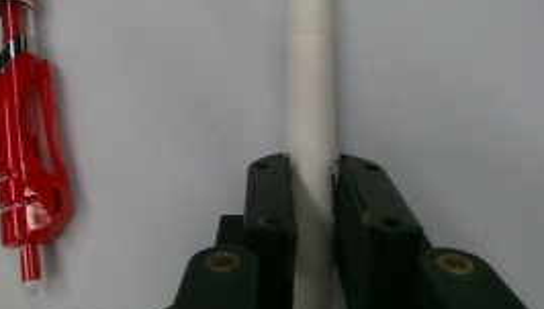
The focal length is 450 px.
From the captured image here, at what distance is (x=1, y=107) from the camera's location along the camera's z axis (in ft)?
0.36

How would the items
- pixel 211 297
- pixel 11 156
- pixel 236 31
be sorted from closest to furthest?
pixel 211 297 → pixel 11 156 → pixel 236 31

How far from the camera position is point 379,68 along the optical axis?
12.5cm

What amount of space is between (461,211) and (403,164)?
0.02 meters

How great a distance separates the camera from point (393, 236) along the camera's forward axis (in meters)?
0.07

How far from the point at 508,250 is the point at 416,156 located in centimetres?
3.2

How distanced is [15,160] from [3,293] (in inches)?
1.31

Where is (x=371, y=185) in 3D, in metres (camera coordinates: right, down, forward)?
(0.019, 0.006, 0.084)

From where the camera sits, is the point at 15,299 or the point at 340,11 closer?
the point at 15,299

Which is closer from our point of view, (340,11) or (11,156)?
(11,156)

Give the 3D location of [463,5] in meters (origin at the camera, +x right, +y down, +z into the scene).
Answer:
(0.056, -0.044, 0.131)

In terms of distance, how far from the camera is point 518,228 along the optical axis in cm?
11.3

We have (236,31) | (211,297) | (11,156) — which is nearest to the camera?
(211,297)

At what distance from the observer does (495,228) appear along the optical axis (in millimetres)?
113

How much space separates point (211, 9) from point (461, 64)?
73mm

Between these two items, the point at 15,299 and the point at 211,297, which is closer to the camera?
the point at 211,297

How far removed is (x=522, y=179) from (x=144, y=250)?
0.10 metres

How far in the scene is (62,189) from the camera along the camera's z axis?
11.0cm

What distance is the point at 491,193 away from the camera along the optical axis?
115 millimetres

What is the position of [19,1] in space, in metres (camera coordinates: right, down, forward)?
(-0.070, -0.043, 0.122)

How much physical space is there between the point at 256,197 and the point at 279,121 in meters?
0.04

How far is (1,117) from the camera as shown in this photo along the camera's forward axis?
0.362 feet

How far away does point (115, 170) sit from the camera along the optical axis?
11.7 cm
